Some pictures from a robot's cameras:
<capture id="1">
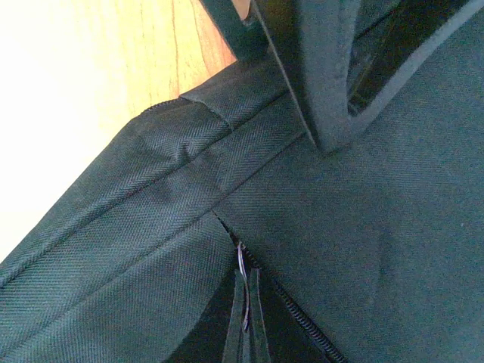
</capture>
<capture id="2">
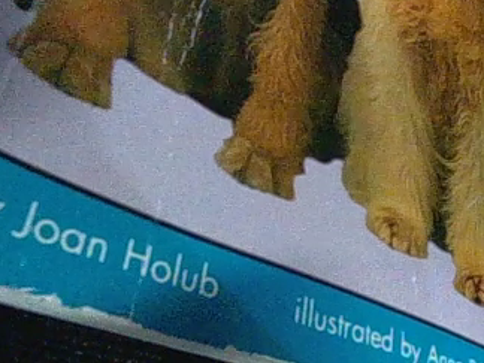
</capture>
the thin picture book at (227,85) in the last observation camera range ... 8.7 cm.
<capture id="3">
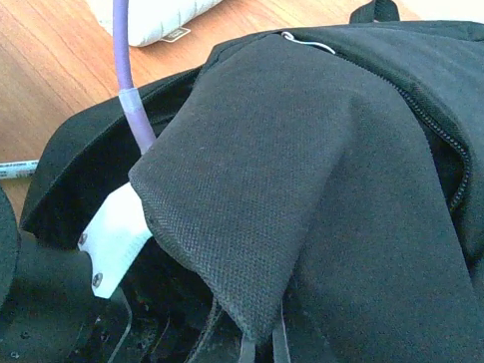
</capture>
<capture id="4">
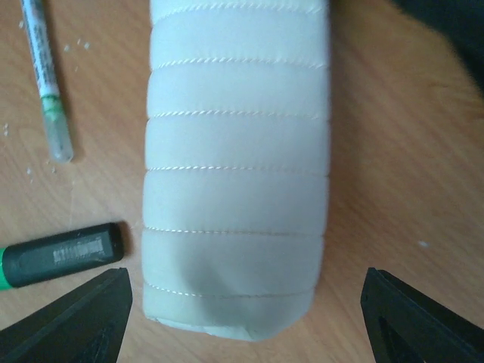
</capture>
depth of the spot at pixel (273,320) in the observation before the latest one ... 7.4 cm.
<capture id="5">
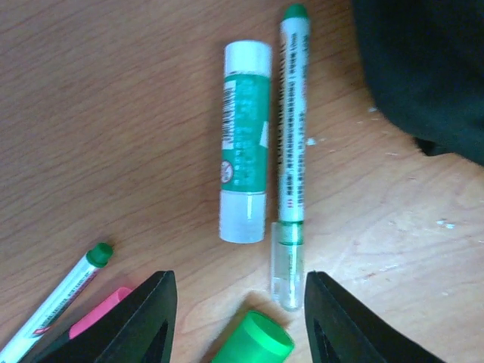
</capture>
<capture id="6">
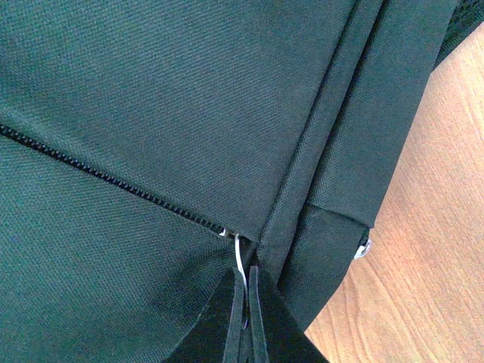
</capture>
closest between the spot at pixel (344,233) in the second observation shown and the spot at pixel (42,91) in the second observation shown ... The spot at pixel (42,91) in the second observation shown.
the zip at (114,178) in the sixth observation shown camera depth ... 8.6 cm.
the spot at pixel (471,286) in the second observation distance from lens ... 11.3 cm.
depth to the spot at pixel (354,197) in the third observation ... 13.3 cm.
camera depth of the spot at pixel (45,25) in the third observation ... 34.2 cm.
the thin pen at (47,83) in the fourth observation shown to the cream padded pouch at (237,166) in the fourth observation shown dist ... 15.1 cm.
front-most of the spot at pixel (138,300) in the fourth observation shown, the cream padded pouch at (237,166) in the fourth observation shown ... The cream padded pouch at (237,166) in the fourth observation shown.
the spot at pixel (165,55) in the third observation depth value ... 35.8 cm.
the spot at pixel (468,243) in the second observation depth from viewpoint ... 11.6 cm.
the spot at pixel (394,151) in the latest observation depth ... 12.9 cm.
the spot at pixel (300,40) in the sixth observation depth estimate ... 10.1 cm.
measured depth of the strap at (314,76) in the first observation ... 5.9 cm.
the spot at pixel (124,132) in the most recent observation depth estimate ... 8.3 cm.
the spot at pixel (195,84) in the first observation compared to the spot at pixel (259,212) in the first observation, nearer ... The spot at pixel (259,212) in the first observation.
